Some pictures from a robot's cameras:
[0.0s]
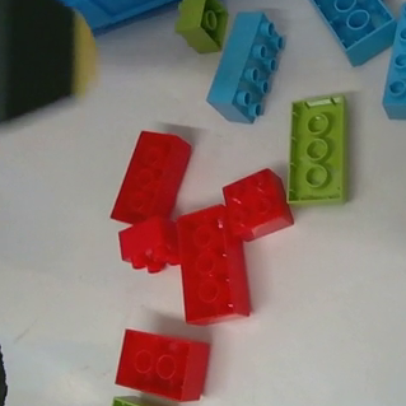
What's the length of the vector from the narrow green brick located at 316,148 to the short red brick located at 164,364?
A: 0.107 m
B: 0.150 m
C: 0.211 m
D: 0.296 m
B

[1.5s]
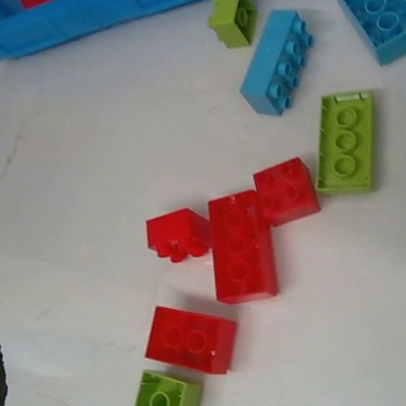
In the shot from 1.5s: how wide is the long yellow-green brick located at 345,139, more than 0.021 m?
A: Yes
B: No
A

